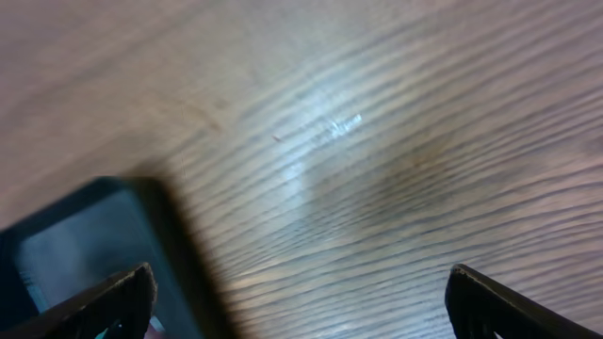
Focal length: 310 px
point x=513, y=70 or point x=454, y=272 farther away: point x=513, y=70
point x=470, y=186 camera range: 206 mm
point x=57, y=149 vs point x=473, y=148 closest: point x=473, y=148
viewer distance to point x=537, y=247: 202 mm
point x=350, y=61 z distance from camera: 211 mm
